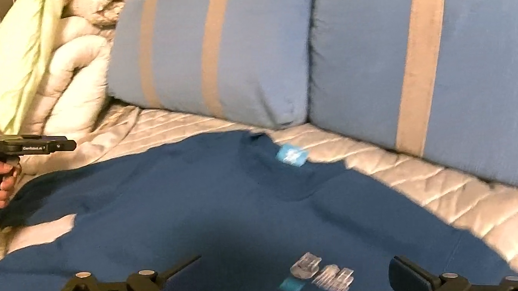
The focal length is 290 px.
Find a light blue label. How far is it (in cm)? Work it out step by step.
Position in the image: (291, 154)
Edges: (278, 151), (306, 160)
Apparent size = sqrt((306 - 278)^2 + (160 - 151)^2) = 29 px
Physical size ≈ 4.3 cm
Depth = focal length * physical size / apparent size = 290 * 4.3 / 29 = 43.0 cm
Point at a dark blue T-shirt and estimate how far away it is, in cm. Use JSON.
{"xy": [231, 212], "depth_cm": 33.8}
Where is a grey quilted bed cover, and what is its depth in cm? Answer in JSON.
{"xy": [475, 203], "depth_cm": 31.6}
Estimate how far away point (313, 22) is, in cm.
39.9
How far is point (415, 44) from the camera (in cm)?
32.1
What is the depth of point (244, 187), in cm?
37.5
